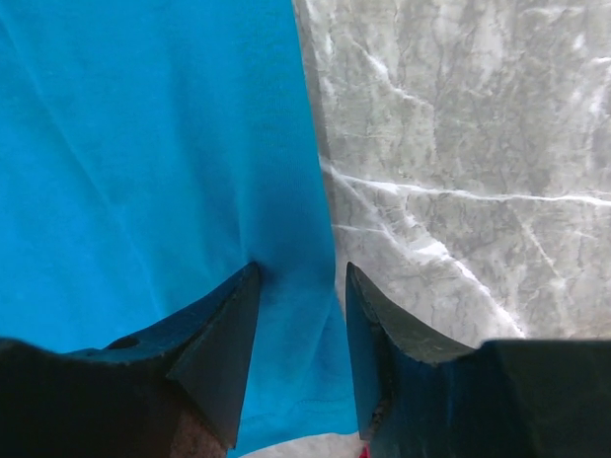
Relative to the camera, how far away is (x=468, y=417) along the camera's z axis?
0.038 m

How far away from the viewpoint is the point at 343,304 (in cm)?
17.0

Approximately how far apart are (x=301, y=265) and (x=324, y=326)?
37mm

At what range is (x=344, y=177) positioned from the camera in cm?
14.0

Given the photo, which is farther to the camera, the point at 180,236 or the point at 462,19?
the point at 180,236

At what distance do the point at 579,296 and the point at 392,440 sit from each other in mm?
154

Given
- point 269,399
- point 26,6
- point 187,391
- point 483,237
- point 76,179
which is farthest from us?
point 269,399

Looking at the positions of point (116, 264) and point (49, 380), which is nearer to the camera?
point (49, 380)

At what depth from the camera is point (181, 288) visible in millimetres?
156

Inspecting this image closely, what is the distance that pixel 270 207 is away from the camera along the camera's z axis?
13.8cm

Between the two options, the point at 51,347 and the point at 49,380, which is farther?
the point at 51,347

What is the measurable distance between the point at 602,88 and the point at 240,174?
12.6cm

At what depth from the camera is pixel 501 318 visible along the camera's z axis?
0.181 metres

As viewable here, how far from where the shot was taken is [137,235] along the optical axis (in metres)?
0.144

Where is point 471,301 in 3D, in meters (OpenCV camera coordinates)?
(0.075, 0.033, 0.174)

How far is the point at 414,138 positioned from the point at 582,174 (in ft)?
0.227

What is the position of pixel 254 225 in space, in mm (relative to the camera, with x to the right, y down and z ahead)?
(-19, -1, 142)

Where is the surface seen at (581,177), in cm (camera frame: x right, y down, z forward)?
(10.6, -2.0, 14.4)

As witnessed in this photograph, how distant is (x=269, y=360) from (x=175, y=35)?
134 millimetres

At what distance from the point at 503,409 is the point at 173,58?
120mm

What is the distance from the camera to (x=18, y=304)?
161 mm

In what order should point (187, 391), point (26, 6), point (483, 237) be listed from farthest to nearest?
point (483, 237) → point (26, 6) → point (187, 391)

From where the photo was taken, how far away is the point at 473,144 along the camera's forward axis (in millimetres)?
136
